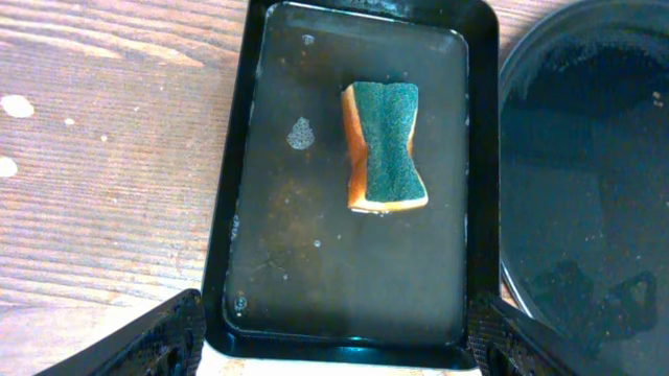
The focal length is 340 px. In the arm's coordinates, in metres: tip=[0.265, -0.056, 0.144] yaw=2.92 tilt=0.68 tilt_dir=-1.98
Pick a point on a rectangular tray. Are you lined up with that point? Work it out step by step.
Rectangular tray: at (235, 209)
Spot straight below the gripper: (303, 280)
Error right in the image ≈ -0.050 m
Error up in the image ≈ 0.048 m
Image right, in the arm's axes = (cos(yaw), sin(yaw)) = (cos(2.92), sin(2.92)) = (-0.976, 0.220)
Image up, in the arm's axes = (-sin(yaw), cos(yaw)) = (-0.220, -0.976)
Move = error right × image right + error up × image up = -0.050 × (-0.976, 0.220) + 0.048 × (-0.220, -0.976) = (0.038, -0.058) m
Target = tip + move = (0.265, -0.056) + (0.038, -0.058) = (0.303, -0.114) m
Distance to move = √(0.038² + (-0.058)²) = 0.069 m
Lined up (within 0.02 m)? 0.069 ≥ 0.02, so no
